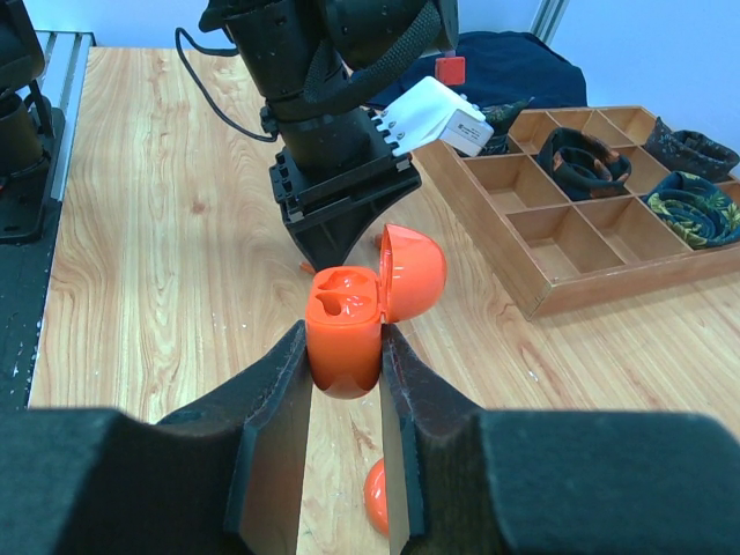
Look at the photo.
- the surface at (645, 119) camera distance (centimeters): 61.1
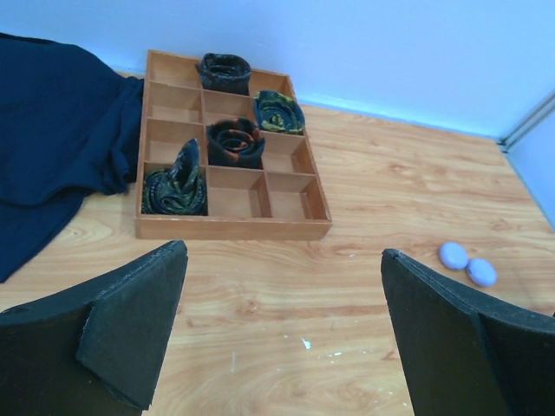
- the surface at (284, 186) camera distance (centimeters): 53.5
